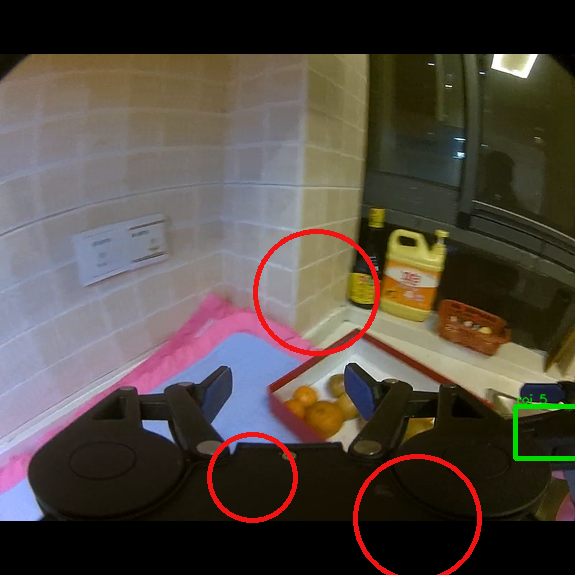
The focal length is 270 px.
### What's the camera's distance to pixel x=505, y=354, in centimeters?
53.3 centimeters

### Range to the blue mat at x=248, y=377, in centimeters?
48.1 centimeters

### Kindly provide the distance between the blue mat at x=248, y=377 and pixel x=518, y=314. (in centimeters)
70.4 centimeters

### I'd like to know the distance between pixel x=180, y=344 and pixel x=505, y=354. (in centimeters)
79.5 centimeters

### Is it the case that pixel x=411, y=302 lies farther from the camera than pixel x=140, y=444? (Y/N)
Y

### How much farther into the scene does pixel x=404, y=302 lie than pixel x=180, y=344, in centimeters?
13.2 centimeters

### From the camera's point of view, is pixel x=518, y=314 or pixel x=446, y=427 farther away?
pixel x=518, y=314

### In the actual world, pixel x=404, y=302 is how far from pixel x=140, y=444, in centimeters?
68.2 centimeters

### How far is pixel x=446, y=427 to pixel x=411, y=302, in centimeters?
63.7 centimeters

